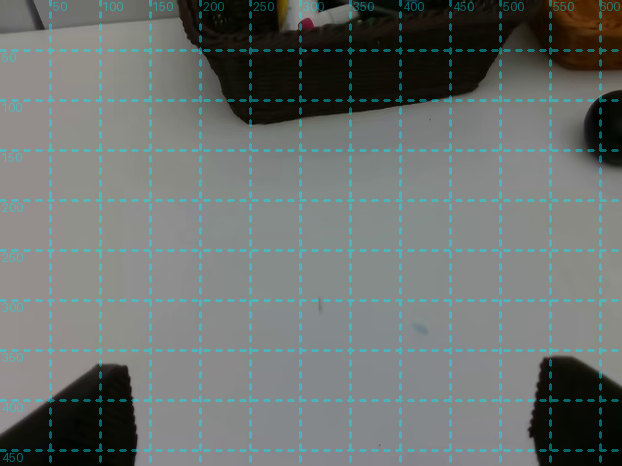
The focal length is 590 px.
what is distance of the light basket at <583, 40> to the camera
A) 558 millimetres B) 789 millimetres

A

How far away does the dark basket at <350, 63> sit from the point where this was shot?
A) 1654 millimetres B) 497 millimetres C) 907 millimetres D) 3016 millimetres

B

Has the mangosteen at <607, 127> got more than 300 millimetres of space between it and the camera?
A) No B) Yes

B

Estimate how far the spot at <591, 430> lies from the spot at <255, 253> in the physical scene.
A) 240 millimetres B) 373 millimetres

B

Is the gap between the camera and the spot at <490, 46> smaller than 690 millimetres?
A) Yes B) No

A

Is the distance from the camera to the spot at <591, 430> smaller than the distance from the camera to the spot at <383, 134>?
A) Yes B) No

A

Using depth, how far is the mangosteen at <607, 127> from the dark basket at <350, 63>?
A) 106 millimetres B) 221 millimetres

B

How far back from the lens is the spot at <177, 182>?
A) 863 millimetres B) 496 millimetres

B

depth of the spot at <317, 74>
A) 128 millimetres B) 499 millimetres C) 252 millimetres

B

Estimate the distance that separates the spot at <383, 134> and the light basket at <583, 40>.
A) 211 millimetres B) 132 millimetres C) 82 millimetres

A

